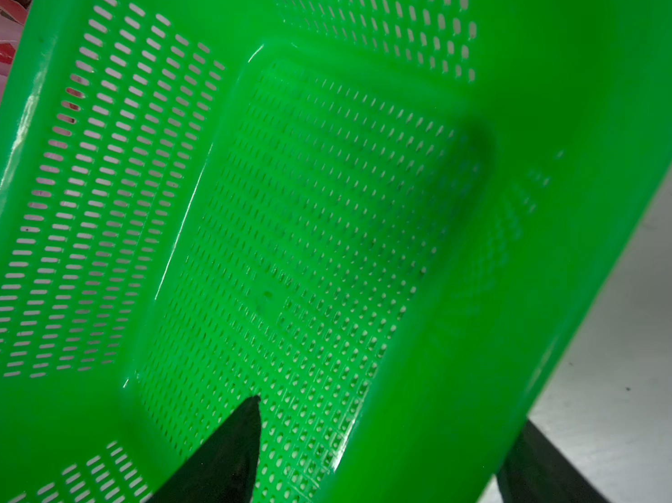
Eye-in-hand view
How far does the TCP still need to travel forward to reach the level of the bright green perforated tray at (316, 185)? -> 129 millimetres.
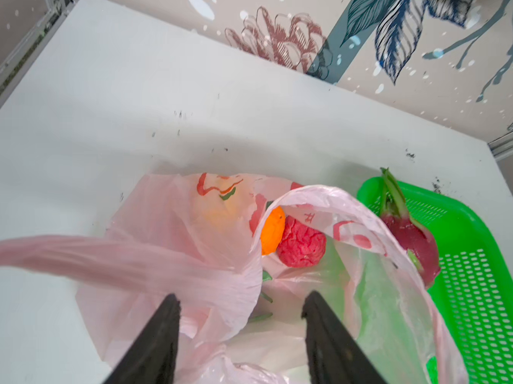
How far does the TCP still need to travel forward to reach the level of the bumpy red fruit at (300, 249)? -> 199 millimetres.
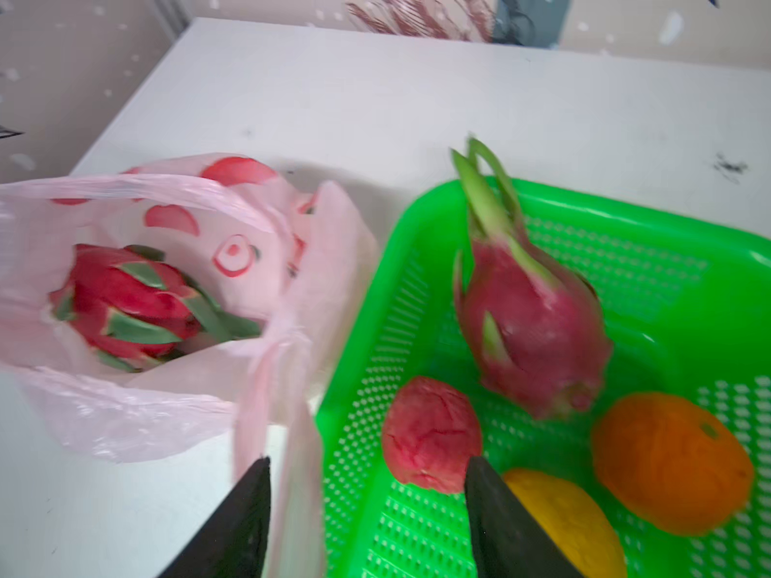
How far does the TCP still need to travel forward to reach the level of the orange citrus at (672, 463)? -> 63 millimetres.
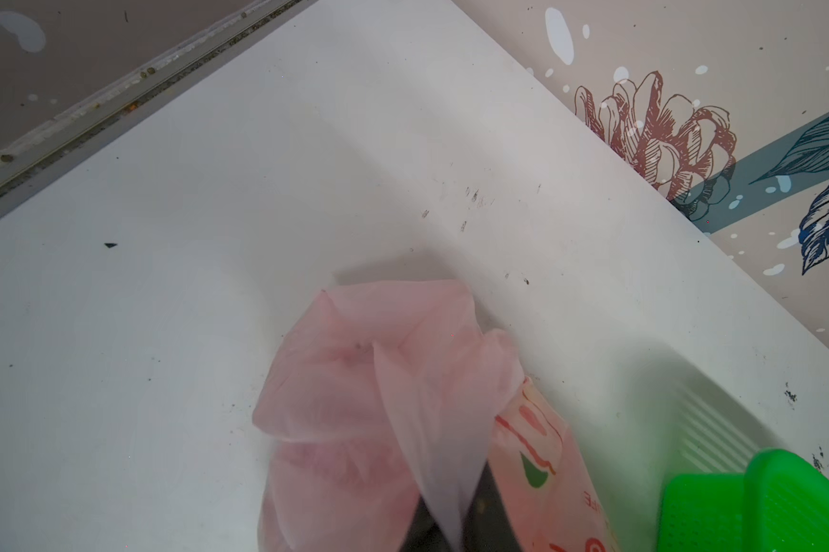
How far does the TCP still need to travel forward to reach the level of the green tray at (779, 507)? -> 106 millimetres.
